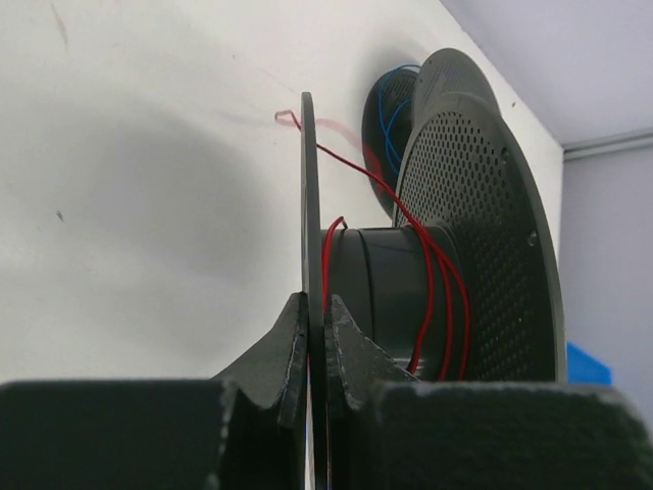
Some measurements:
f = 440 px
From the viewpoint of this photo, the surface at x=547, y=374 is 5 inches away.
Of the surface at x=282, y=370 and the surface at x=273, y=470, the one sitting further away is the surface at x=282, y=370.
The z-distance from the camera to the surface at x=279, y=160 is 15 inches.
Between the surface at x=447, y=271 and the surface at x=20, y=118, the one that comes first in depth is the surface at x=447, y=271.
